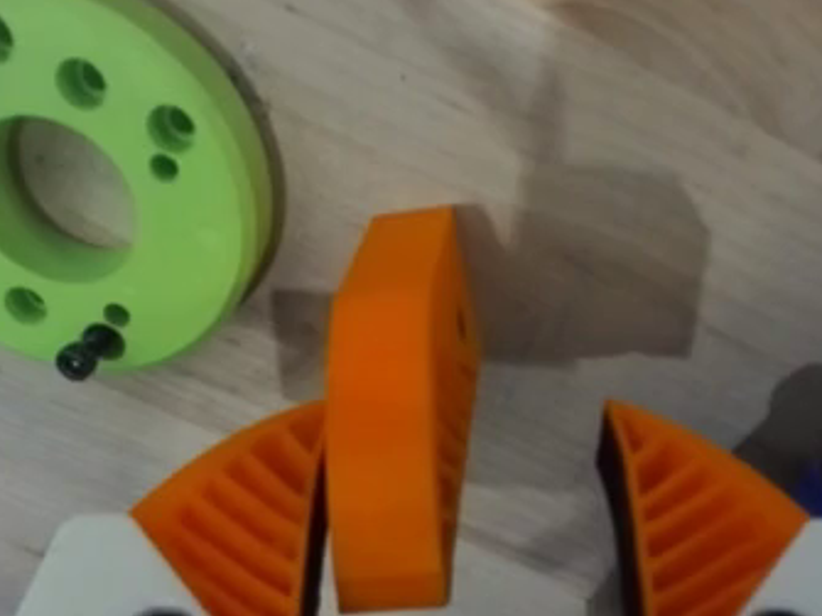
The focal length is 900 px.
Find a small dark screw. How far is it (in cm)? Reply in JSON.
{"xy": [101, 344], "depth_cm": 20.8}
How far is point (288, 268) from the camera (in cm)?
21.8
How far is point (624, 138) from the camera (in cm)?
19.3
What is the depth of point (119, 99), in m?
0.180
